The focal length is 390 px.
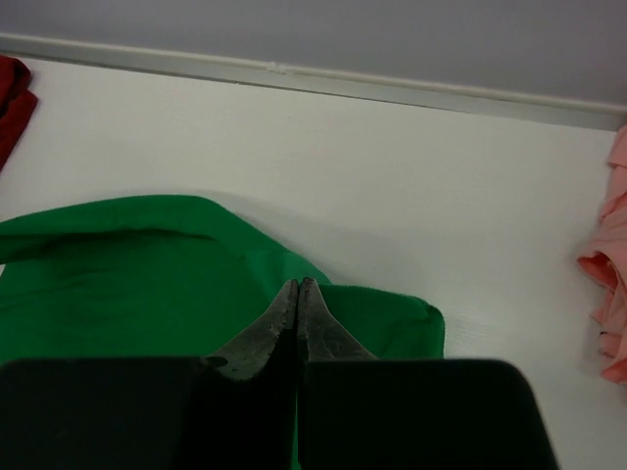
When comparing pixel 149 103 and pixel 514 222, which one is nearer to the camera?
pixel 514 222

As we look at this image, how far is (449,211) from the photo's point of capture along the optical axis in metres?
0.398

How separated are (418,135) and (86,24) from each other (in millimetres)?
490

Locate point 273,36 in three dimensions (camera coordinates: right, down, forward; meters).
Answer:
(-0.049, -0.236, 0.452)

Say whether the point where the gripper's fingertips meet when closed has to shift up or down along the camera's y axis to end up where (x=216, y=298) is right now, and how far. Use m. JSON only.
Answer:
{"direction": "down", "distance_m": 0.041}

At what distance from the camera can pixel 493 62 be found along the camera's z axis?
1.284ft

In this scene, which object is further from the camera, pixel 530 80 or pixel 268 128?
pixel 268 128

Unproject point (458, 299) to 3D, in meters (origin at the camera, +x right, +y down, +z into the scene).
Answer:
(0.139, 0.060, 0.376)

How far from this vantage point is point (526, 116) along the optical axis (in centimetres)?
41.2

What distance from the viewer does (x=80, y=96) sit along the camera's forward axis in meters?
0.555

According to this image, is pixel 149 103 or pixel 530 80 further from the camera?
pixel 149 103

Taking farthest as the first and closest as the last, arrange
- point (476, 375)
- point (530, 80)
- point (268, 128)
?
point (268, 128) > point (530, 80) > point (476, 375)

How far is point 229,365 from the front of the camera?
7.2cm

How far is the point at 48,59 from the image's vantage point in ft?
1.945

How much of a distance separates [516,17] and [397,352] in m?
0.307

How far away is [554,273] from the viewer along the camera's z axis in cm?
36.3

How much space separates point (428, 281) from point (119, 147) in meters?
0.431

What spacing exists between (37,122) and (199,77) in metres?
0.257

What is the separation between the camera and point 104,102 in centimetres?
54.2

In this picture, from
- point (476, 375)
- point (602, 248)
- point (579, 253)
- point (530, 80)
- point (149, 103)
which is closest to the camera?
point (476, 375)

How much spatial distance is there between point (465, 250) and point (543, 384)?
137 mm

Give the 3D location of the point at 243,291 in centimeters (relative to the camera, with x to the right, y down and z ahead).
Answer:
(-7.1, 5.3, 38.3)

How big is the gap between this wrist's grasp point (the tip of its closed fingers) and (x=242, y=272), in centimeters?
25.1

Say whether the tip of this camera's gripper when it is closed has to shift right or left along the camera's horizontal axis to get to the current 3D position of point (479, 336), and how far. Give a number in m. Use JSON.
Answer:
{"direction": "right", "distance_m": 0.160}

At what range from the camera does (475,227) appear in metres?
0.389

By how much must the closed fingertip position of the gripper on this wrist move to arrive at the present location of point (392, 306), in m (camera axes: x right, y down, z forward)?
(0.068, 0.037, 0.168)

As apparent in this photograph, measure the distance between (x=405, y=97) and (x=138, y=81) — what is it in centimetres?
36.6
